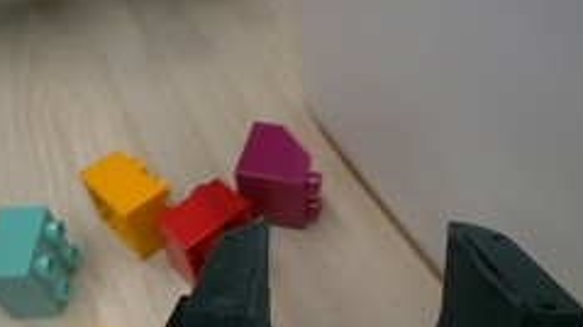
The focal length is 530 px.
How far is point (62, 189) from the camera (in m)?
0.248
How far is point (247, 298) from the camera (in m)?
0.075
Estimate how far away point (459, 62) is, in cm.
14.5
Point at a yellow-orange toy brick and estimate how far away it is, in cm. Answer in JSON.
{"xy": [128, 191], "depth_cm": 20.7}
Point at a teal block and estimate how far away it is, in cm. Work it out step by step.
Position in the image: (25, 264)
Edges: (9, 316), (48, 213)
Size in pixels = √((48 - 9)² + (316 - 213)²) = 110 px
Physical size ≈ 4.2 cm
Distance = focal length × physical size / size in pixels = 530 × 4.2 / 110 = 20.2 cm
